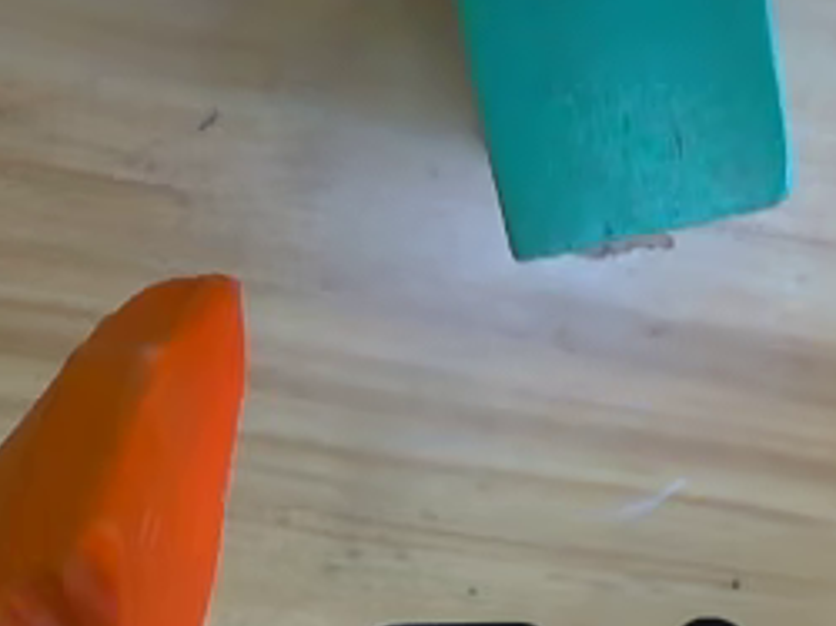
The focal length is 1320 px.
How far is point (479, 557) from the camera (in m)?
0.248
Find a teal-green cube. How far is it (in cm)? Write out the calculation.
Pixel: (616, 18)
Edges: (479, 98), (774, 39)
Span in the image = √((774 - 479)² + (98 - 39)²) = 301 px
Physical span ≈ 4.0 cm
Depth = focal length × physical span / span in the image = 1320 × 4.0 / 301 = 17.5 cm
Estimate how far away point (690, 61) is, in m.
0.174
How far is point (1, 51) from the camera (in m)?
0.206
